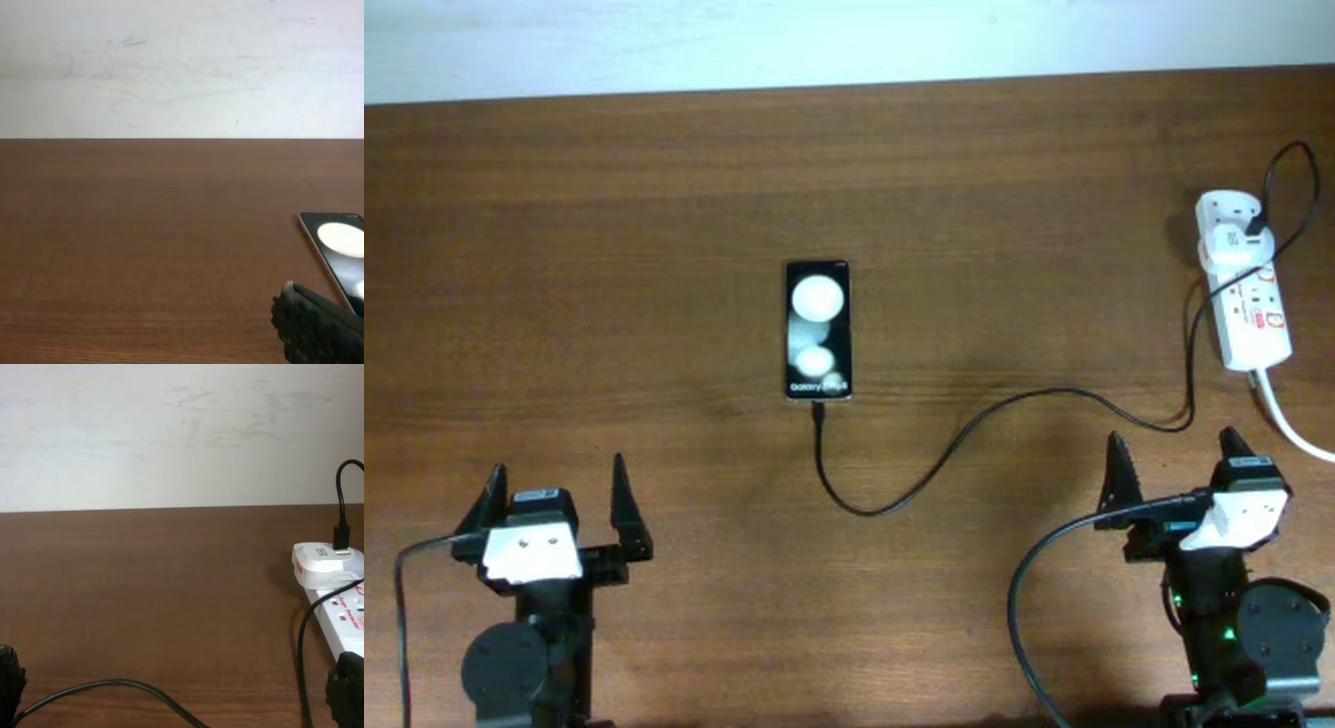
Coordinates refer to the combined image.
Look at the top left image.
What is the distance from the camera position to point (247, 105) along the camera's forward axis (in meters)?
0.61

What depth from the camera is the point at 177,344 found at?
0.27m

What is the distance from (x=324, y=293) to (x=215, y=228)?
12.8 centimetres

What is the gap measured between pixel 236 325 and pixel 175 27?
17.57 inches

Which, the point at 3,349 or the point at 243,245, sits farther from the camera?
the point at 243,245

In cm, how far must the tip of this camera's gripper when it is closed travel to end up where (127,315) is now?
21.3

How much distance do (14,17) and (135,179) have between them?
336 millimetres

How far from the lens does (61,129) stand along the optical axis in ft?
1.98

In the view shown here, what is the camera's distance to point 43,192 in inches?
17.67

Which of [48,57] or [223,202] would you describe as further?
[48,57]

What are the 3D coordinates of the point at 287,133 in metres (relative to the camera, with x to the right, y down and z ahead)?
(0.191, -0.088, 0.640)

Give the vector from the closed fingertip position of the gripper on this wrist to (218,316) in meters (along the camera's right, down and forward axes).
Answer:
(0.046, 0.084, 0.200)

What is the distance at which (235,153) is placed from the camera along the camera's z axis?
583 millimetres

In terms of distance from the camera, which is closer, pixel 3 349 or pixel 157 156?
pixel 3 349

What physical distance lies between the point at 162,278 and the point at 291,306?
0.794ft

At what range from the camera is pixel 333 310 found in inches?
3.22

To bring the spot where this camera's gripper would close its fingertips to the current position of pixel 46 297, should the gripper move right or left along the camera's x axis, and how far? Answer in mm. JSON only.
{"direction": "left", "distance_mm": 113}

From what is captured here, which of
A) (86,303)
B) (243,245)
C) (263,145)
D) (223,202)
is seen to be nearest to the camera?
(86,303)

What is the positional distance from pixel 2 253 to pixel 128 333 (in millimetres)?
175

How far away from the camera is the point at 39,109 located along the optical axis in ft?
1.91

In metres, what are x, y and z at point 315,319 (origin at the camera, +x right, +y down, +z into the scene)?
(0.033, 0.034, 0.087)

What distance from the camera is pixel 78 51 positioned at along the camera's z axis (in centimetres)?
53.6

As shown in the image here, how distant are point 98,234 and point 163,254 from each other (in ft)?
0.27

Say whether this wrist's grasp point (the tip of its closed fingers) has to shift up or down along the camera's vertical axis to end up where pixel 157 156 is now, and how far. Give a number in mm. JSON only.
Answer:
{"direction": "up", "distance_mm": 78}

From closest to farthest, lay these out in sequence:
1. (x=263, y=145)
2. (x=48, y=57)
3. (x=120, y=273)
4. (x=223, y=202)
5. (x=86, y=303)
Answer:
(x=86, y=303) < (x=120, y=273) < (x=223, y=202) < (x=48, y=57) < (x=263, y=145)

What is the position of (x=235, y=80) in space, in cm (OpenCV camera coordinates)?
(8.8, -17.4, 58.2)

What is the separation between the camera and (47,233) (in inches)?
14.76
